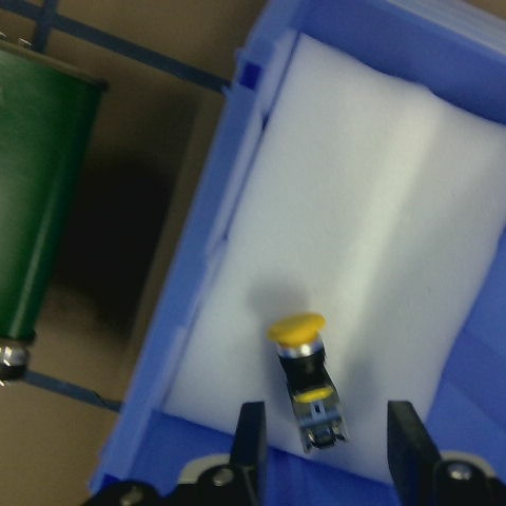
fingertip approach distance the yellow-capped button at pixel (295, 331): 0.14 m
the yellow-capped button at pixel (295, 331) offset from gripper (L/R): left by 0.01 m
